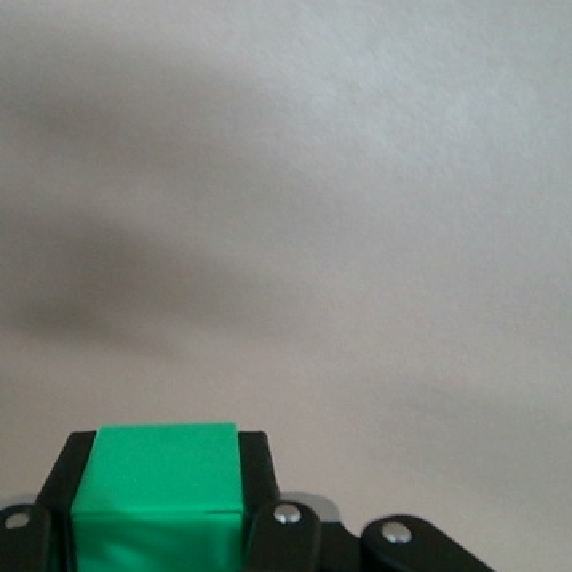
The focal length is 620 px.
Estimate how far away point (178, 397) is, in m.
0.292
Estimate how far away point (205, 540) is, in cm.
11.7
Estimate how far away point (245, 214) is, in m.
0.269
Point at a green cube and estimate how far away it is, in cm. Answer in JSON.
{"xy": [160, 499], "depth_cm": 12.1}
